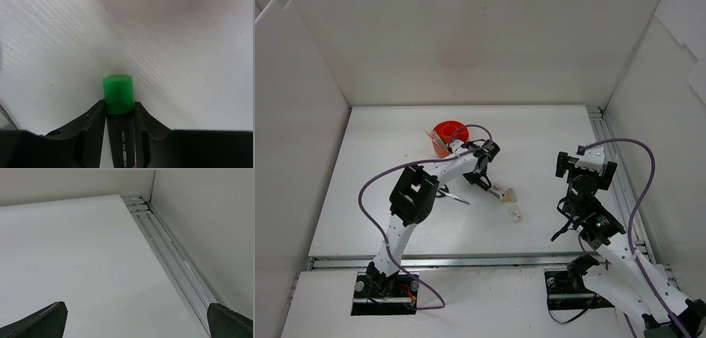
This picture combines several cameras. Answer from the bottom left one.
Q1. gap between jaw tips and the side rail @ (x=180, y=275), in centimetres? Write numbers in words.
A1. forty-two centimetres

